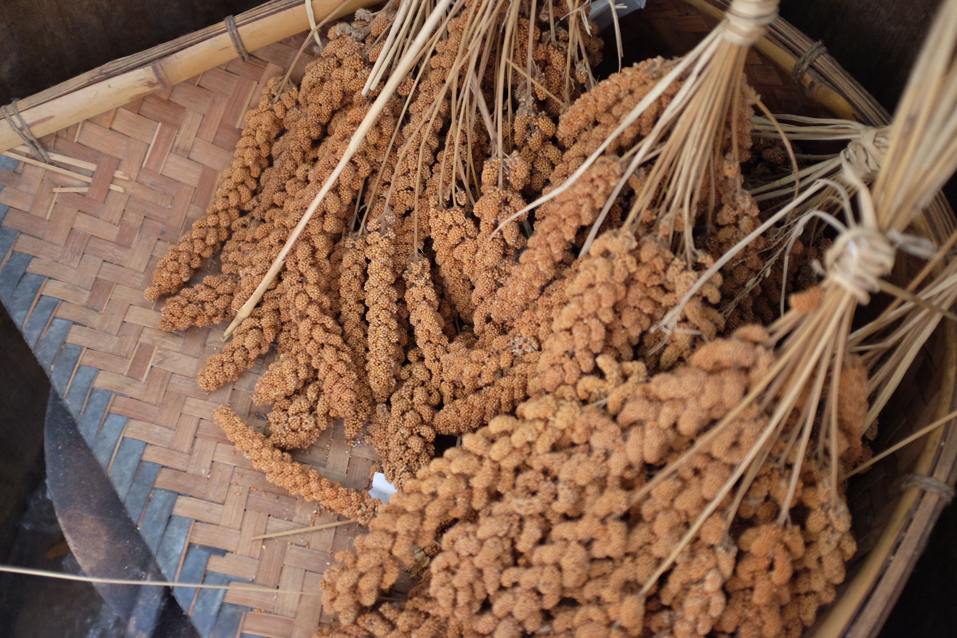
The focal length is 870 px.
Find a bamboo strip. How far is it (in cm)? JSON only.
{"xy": [72, 162], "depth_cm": 61.9}
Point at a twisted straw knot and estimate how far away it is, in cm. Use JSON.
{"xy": [859, 261], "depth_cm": 40.5}
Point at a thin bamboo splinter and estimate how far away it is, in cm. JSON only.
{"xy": [303, 530], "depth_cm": 57.7}
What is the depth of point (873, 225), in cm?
41.0
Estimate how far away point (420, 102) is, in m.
0.563
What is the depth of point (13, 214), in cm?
61.0
